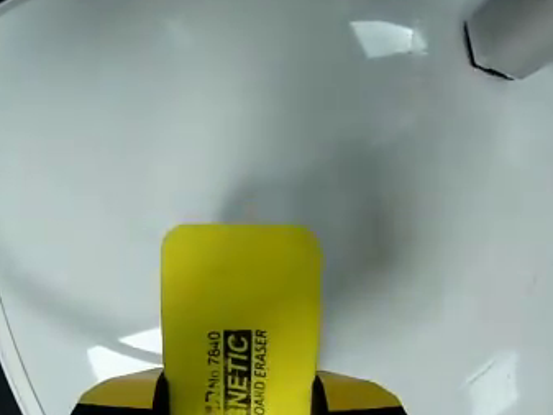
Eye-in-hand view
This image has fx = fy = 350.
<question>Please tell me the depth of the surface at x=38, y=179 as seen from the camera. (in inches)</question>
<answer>6.2 in.</answer>
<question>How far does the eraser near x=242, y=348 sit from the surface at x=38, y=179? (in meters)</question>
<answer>0.150 m.</answer>
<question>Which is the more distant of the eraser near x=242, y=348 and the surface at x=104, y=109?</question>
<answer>The surface at x=104, y=109.</answer>
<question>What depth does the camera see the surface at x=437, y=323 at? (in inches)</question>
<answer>7.1 in.</answer>
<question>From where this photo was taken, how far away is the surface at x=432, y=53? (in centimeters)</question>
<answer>20.1 cm.</answer>
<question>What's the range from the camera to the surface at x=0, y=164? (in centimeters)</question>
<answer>15.5 cm.</answer>
